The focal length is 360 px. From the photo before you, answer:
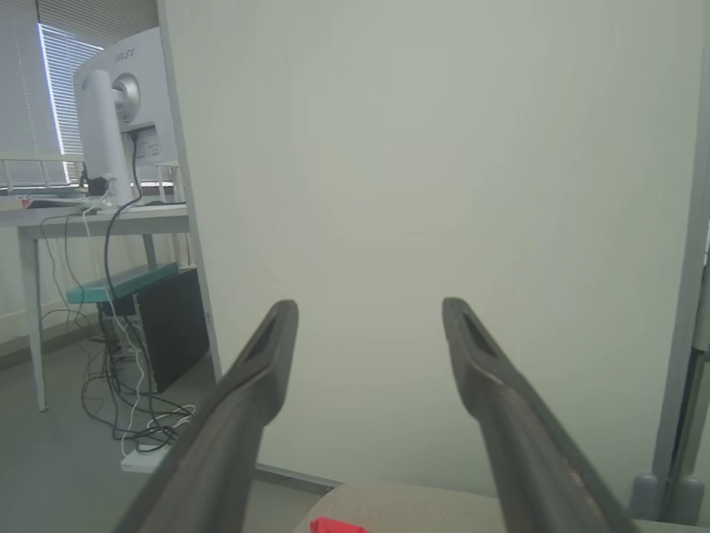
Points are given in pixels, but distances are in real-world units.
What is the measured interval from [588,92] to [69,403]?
1787mm

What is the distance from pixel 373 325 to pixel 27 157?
6.166ft

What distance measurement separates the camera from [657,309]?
1.824 ft

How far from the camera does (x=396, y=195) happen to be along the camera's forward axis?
662 mm

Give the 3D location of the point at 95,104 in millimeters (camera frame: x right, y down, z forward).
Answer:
(-643, -403, 936)

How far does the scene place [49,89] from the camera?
69.70 inches

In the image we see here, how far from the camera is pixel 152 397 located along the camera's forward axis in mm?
1301

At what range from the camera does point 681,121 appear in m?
0.50

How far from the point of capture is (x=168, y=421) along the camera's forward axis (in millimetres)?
1166

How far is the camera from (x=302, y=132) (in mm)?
680

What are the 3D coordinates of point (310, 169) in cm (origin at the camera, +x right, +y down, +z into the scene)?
(-8.1, -18.1, 69.5)

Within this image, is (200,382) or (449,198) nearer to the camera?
(449,198)

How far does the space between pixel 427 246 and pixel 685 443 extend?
0.58 metres

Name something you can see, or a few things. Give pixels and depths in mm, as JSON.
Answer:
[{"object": "monitor", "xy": [105, 133], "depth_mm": 926}]

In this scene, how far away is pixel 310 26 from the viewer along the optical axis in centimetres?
63.3

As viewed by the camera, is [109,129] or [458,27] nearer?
[458,27]

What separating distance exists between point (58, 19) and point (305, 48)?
191.4 cm

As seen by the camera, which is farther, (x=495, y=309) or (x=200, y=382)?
(x=200, y=382)
